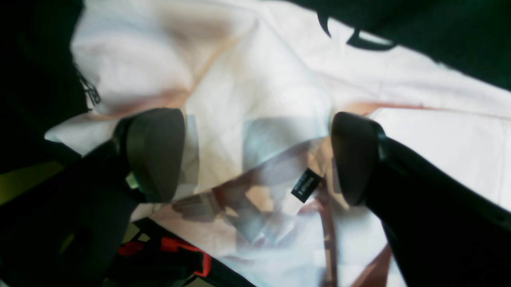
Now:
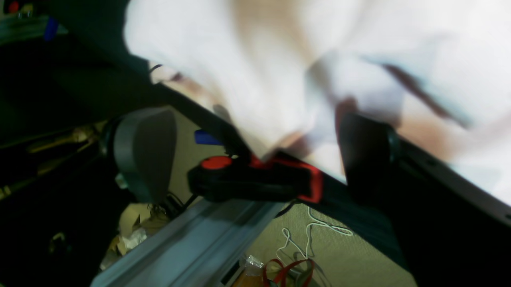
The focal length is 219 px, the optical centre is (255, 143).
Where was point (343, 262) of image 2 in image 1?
out of view
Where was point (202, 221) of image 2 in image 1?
out of view
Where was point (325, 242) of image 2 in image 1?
out of view
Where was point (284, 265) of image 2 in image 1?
out of view
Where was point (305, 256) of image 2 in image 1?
out of view
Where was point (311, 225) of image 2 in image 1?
out of view
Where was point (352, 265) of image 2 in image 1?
out of view
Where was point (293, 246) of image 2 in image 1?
out of view
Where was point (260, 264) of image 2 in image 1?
out of view
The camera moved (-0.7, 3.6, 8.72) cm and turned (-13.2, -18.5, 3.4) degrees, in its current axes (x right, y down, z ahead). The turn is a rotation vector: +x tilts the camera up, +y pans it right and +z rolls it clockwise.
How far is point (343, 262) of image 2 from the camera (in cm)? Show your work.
Match in image 1: out of view, so can't triangulate
Depth ≈ 102.8 cm
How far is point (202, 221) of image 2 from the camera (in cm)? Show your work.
Match in image 1: out of view, so can't triangulate
Depth ≈ 19.7 cm
